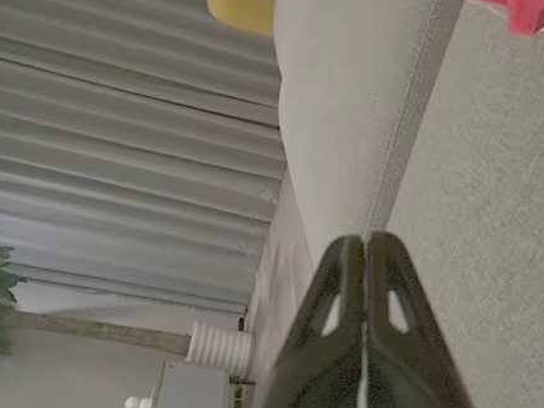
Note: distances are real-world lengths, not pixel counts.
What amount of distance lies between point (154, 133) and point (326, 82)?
10.455 feet

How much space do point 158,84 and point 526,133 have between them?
374.6 centimetres

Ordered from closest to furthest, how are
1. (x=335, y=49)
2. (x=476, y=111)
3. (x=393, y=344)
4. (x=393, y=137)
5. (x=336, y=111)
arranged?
(x=393, y=344) → (x=476, y=111) → (x=393, y=137) → (x=336, y=111) → (x=335, y=49)

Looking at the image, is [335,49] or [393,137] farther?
[335,49]

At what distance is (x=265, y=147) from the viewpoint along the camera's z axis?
398.7cm

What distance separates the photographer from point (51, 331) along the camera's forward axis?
3798 mm

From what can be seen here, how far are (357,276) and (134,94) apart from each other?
391.6 centimetres

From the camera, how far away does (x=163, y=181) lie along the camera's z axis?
13.370ft

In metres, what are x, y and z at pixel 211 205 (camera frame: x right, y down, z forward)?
(-0.384, 0.008, 4.142)

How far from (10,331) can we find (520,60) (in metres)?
3.92

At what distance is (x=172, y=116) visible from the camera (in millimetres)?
3916

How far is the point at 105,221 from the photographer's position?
4167 millimetres

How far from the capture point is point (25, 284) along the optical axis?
165.18 inches

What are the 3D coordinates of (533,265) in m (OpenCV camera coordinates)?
(0.092, 0.022, 0.209)

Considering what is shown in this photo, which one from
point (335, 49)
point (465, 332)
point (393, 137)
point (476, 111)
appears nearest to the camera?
point (465, 332)

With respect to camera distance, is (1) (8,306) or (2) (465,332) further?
(1) (8,306)

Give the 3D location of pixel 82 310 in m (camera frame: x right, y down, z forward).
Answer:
(-1.151, 0.654, 4.018)

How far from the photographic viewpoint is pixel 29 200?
410.6cm

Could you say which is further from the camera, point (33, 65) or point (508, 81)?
point (33, 65)

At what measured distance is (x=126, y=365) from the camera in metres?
3.69

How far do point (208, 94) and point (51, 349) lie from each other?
173.1 cm

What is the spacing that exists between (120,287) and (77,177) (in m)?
0.80

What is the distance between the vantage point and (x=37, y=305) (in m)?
4.02
